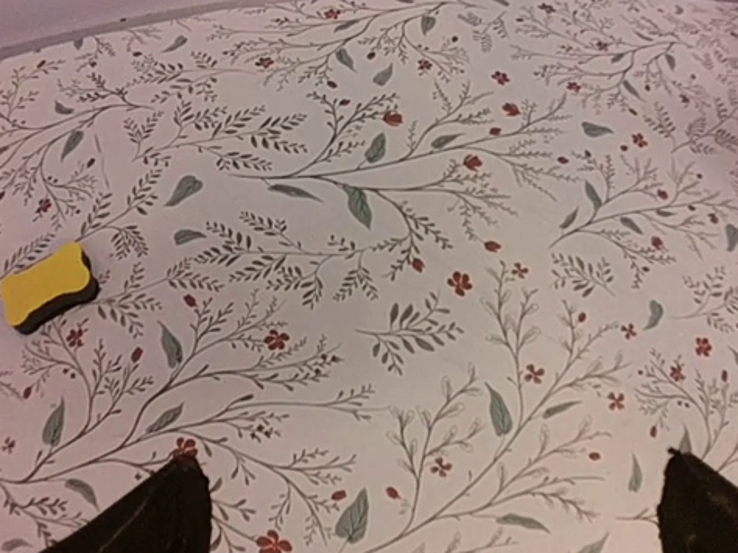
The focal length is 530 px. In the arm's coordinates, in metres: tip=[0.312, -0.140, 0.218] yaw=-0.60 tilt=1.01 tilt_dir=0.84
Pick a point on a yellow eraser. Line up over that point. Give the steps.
Yellow eraser: at (58, 282)
Going straight down, the gripper lands at: (364, 504)
Error right in the picture: about -0.210 m
Error up in the picture: about 0.111 m
Picture right, in the arm's axes = (cos(yaw), sin(yaw)) = (cos(-0.60), sin(-0.60)) = (0.825, -0.565)
Picture up, in the arm's axes = (-sin(yaw), cos(yaw)) = (0.565, 0.825)
Move = error right * picture right + error up * picture up = -0.210 * (0.825, -0.565) + 0.111 * (0.565, 0.825) = (-0.111, 0.210) m
Target = tip + move = (0.312, -0.140) + (-0.111, 0.210) = (0.201, 0.070) m
Length of the move = sqrt((-0.111)^2 + 0.210^2) = 0.238 m
Already lined up (within 0.02 m)? 0.238 >= 0.02, so no
